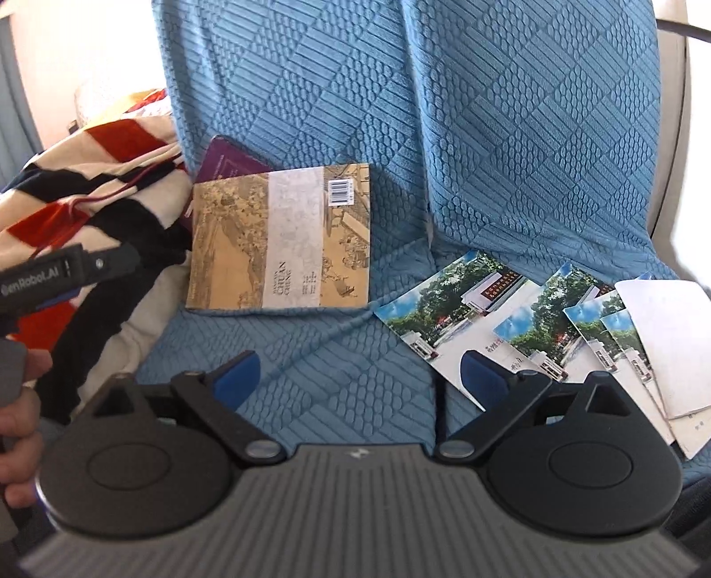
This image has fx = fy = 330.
1. Check whether the distance from the camera to the purple book near column 224, row 162 exceeds 18 cm. Write 1 for yes and 0 for no.
1
2. How far do you reckon the spot at pixel column 555, row 233 is from the purple book near column 224, row 162 (cm)? Just the number.
46.8
3. i need the depth for the spot at pixel column 302, row 207
[cm] Just the number.
41.4
4. the depth at the spot at pixel column 425, row 239 (cm)? Just the number.
45.9
5. Say the depth of the spot at pixel column 478, row 174. [cm] Just the number.
40.5
